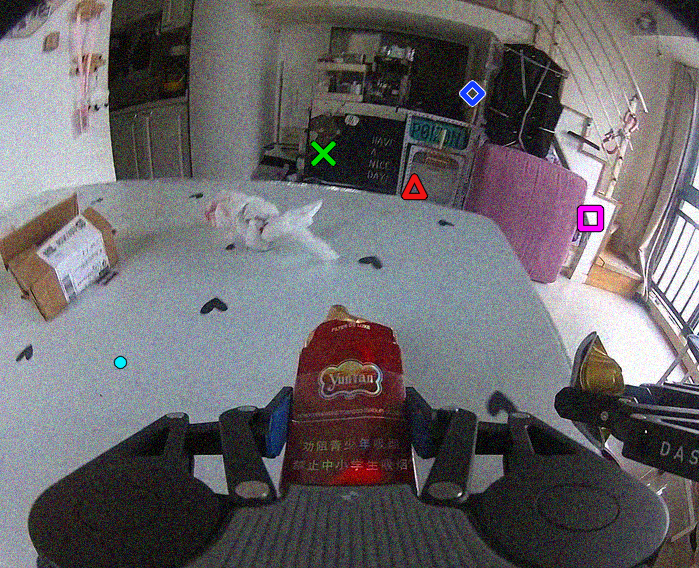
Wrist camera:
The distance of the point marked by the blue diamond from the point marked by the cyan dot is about 2.2 meters.
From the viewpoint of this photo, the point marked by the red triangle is 1.8 meters away.
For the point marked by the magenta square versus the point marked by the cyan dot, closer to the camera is the point marked by the cyan dot.
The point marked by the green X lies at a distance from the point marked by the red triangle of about 0.6 meters.
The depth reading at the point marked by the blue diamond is 1.6 meters.
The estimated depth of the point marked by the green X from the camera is 1.9 meters.
